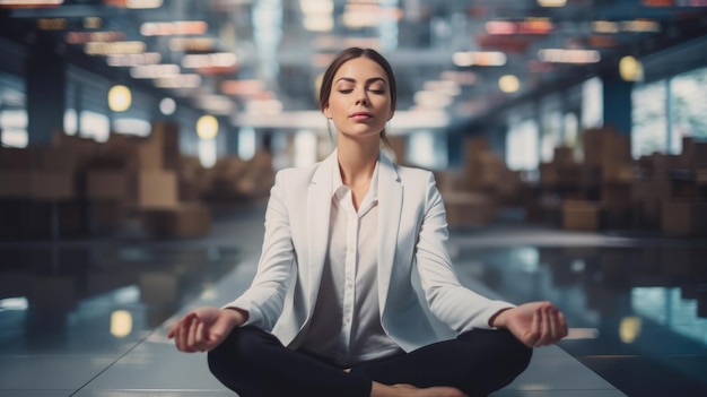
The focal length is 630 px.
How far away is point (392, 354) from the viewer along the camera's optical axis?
1916mm

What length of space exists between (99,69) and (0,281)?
563 inches

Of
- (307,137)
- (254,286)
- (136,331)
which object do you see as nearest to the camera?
(254,286)

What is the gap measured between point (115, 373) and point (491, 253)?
5.08m

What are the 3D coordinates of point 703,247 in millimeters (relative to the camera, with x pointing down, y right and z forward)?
(589, 4242, 7594)

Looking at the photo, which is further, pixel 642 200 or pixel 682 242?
pixel 642 200

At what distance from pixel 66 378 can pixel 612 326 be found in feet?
8.74

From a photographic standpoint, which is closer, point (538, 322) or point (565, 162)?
point (538, 322)

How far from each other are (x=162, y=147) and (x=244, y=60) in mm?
10981

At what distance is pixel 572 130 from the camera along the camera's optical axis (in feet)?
69.7

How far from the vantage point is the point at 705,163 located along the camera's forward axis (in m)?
7.92

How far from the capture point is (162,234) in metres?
8.85

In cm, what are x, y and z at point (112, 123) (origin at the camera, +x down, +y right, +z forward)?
(-254, -823, 2136)

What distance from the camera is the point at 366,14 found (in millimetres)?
13070

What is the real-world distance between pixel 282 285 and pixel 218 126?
34.4m

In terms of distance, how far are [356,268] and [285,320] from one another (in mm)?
283

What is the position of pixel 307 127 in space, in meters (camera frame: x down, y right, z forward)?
(-4.30, -2.76, 37.81)

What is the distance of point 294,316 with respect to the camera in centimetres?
192

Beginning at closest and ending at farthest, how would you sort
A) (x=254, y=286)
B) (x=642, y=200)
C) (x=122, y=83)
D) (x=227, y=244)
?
(x=254, y=286)
(x=227, y=244)
(x=642, y=200)
(x=122, y=83)

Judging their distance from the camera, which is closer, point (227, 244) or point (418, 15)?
point (227, 244)

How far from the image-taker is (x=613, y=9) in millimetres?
11477

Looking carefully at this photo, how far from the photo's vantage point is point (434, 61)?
18.9 m

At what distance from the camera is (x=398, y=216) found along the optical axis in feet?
6.01
